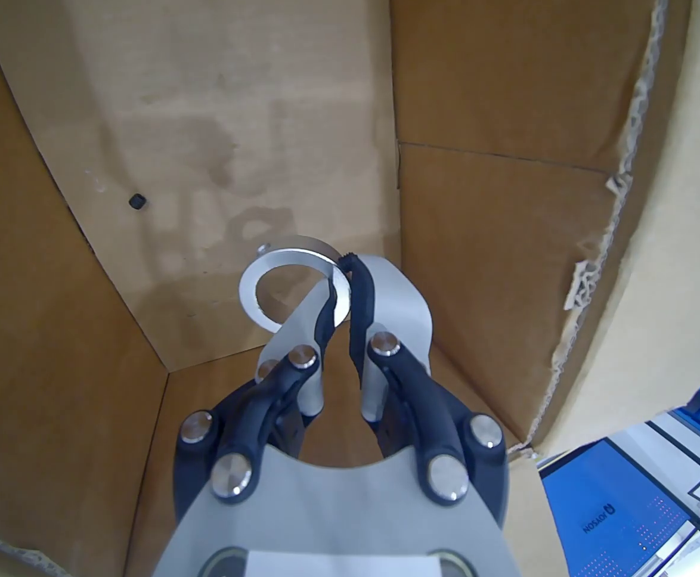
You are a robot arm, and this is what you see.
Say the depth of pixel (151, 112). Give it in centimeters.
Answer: It's about 15.0 centimeters away.
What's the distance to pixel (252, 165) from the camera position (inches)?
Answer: Maybe 7.1 inches.
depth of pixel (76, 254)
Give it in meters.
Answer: It's roughly 0.160 meters from the lens.
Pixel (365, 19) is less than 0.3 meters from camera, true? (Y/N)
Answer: Y
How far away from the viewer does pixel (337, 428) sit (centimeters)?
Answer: Depth: 18.3 centimeters.
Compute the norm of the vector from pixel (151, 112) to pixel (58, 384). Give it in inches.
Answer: About 5.9 inches.
